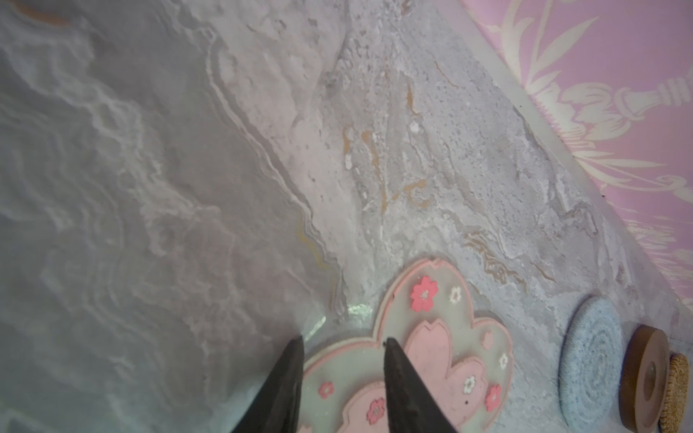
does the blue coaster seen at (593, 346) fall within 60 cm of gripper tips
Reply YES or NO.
YES

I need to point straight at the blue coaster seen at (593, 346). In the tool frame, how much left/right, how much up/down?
right 21.5 cm, then down 10.1 cm

